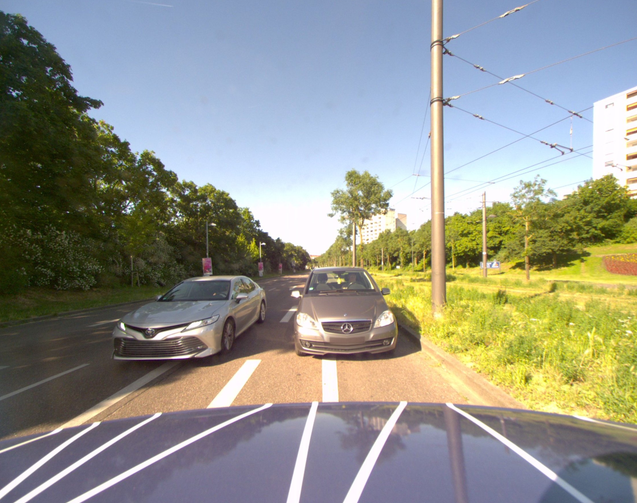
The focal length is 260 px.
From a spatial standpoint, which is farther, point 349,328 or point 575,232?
point 575,232

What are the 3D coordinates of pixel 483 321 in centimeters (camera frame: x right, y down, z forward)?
(373, 159, 586)

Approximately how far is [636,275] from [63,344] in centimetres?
4381

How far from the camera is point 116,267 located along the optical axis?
19214mm

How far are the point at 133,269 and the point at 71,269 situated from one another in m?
4.77

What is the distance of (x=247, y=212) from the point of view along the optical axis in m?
56.8

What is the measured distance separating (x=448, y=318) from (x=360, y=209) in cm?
1460

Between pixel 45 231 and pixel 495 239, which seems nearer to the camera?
pixel 45 231

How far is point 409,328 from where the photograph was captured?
611 cm

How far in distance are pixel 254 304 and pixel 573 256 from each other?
47.0 metres

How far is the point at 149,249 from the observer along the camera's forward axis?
18963mm

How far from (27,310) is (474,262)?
57749mm

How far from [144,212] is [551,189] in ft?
97.4

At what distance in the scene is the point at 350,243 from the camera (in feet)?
100

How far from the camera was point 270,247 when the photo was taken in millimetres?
59776

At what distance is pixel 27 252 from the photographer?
13.2 meters

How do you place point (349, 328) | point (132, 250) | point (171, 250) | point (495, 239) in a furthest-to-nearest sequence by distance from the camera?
point (495, 239) > point (171, 250) > point (132, 250) > point (349, 328)

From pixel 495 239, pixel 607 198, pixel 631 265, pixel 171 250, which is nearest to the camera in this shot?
pixel 171 250

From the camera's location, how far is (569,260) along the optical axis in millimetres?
35687

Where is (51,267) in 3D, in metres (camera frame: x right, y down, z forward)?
(-14.09, 0.85, 13.58)

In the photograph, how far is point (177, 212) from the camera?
105 feet

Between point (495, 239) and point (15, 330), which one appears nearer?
point (15, 330)

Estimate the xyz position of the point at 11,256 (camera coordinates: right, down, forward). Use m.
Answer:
(-14.69, 0.25, 12.32)
